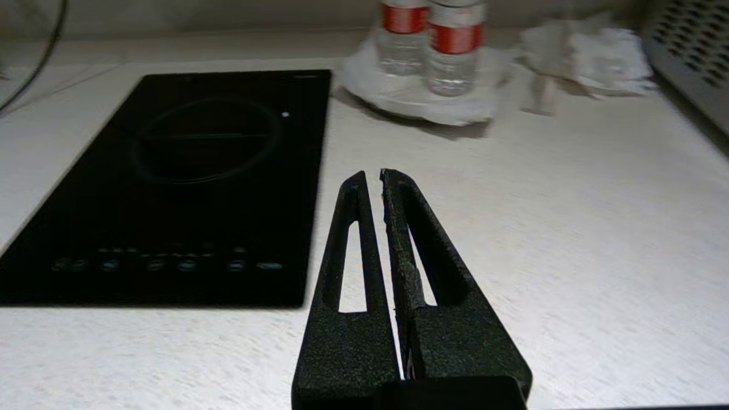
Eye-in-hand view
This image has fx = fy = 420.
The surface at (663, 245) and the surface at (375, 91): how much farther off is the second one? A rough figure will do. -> approx. 14 centimetres
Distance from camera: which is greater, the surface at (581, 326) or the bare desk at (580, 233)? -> the bare desk at (580, 233)
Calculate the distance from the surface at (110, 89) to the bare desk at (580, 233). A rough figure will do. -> approx. 68 centimetres
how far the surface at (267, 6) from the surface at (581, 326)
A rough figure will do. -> approx. 60 centimetres
